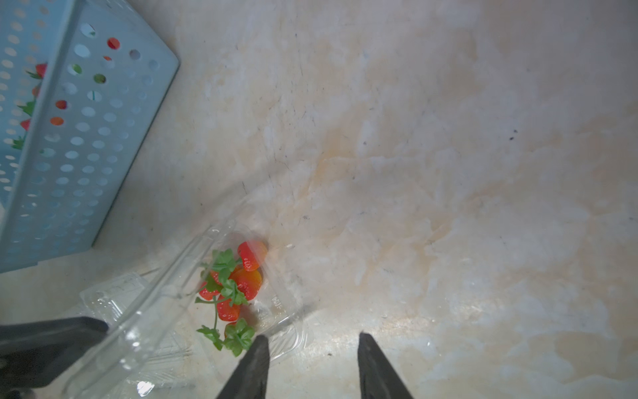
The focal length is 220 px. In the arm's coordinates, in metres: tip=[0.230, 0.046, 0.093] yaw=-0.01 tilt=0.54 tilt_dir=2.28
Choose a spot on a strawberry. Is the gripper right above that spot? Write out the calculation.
Strawberry: pixel (251, 250)
Going straight down, the gripper lands at: (355, 271)
Gap right in the picture ≈ -0.087 m
Gap up in the picture ≈ 0.009 m
Picture right, in the arm's axes = (cos(yaw), sin(yaw)) = (cos(-0.01), sin(-0.01)) = (1.000, -0.010)
Picture up, in the arm's axes = (-sin(yaw), cos(yaw)) = (0.010, 1.000)
Move = gap right × picture right + gap up × picture up = -0.087 × (1.000, -0.010) + 0.009 × (0.010, 1.000) = (-0.087, 0.010) m
Target = tip + move = (0.230, 0.046) + (-0.087, 0.010) = (0.143, 0.056) m
Length of the move = √((-0.087)² + 0.010²) = 0.088 m
Lined up (within 0.02 m)? 0.088 ≥ 0.02, so no
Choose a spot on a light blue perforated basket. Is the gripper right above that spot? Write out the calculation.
Light blue perforated basket: pixel (111, 65)
Going straight down, the gripper lands at: (355, 271)
Gap right in the picture ≈ -0.187 m
Gap up in the picture ≈ 0.149 m
Picture right, in the arm's axes = (cos(yaw), sin(yaw)) = (cos(-0.01), sin(-0.01)) = (1.000, -0.010)
Picture up, in the arm's axes = (-sin(yaw), cos(yaw)) = (0.010, 1.000)
Move = gap right × picture right + gap up × picture up = -0.187 × (1.000, -0.010) + 0.149 × (0.010, 1.000) = (-0.186, 0.151) m
Target = tip + move = (0.230, 0.046) + (-0.186, 0.151) = (0.044, 0.197) m
Length of the move = √((-0.186)² + 0.151²) = 0.240 m
Lined up (within 0.02 m)? 0.240 ≥ 0.02, so no
